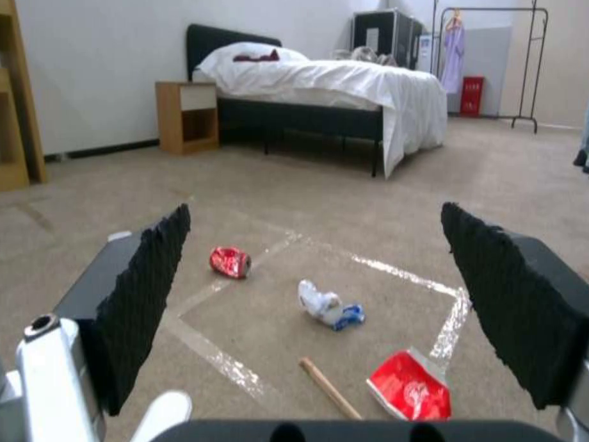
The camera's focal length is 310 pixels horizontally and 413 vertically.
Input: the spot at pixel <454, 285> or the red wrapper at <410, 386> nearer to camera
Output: Going with the red wrapper at <410, 386>.
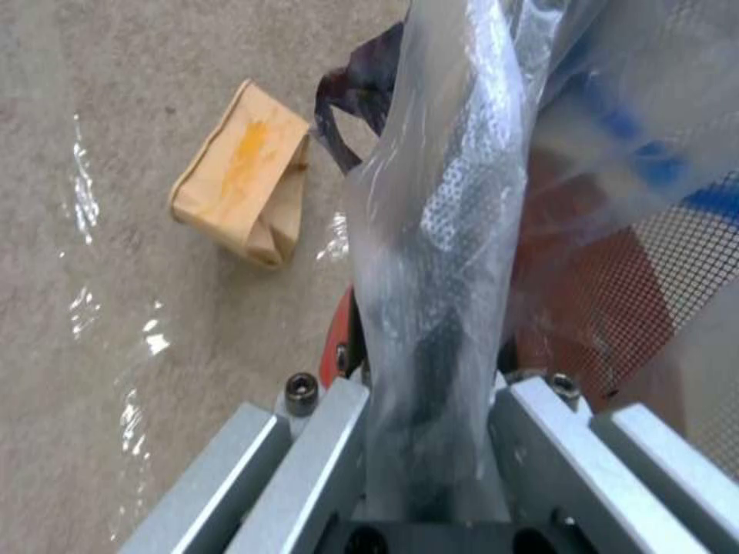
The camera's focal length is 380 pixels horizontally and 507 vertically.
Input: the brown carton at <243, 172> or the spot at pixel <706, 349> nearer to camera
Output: Going with the spot at pixel <706, 349>.
